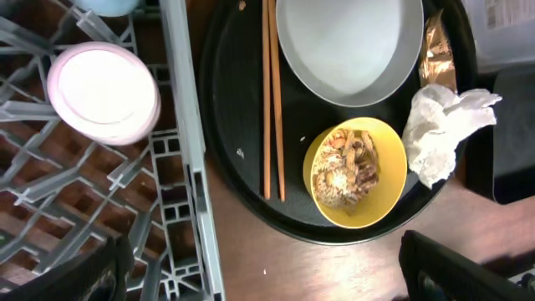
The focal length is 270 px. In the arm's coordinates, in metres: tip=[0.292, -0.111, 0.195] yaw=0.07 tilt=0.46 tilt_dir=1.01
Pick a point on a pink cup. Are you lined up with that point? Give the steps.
Pink cup: pixel (103, 92)
Where the gripper would land: (212, 166)
Offset right in the picture ~ -0.075 m
Offset up in the picture ~ 0.062 m
Picture right, in the arm's axes = (cos(yaw), sin(yaw)) = (cos(0.07), sin(0.07)) = (0.998, 0.070)
Picture up, in the arm's axes = (-sin(yaw), cos(yaw)) = (-0.070, 0.998)
Move = offset right * picture right + offset up * picture up = -0.075 * (0.998, 0.070) + 0.062 * (-0.070, 0.998) = (-0.079, 0.057) m
Target = tip + move = (0.292, -0.111) + (-0.079, 0.057) = (0.213, -0.054) m
Distance to move = sqrt((-0.079)**2 + 0.057**2) = 0.097 m
Lined up (within 0.02 m)? 0.097 >= 0.02, so no
